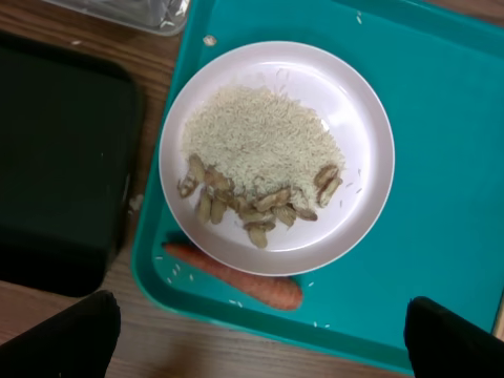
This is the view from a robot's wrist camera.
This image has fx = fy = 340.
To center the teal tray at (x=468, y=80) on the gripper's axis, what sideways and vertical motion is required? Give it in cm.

16.9 cm to the right, then 3.1 cm up

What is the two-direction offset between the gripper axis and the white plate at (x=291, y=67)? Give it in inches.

0.9 in to the right, then 1.6 in up

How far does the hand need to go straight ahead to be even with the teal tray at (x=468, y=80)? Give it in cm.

21.9 cm

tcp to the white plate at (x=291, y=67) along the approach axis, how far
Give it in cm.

21.4 cm

